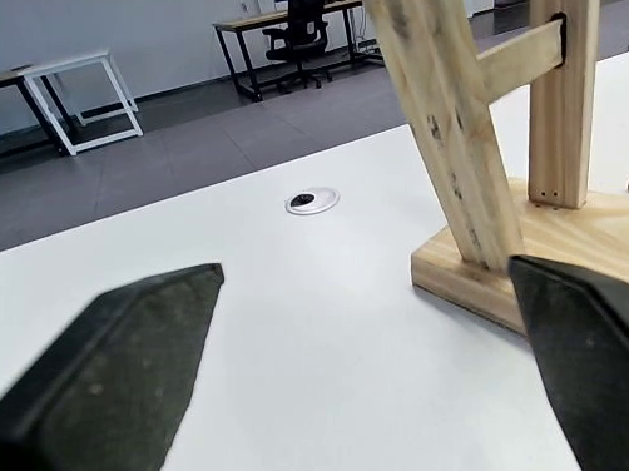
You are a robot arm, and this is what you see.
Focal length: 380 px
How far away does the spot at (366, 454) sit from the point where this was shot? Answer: 187 mm
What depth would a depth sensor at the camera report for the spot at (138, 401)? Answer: 65 mm
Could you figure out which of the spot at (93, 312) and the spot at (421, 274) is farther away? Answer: the spot at (421, 274)
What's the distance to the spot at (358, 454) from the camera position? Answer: 188 mm
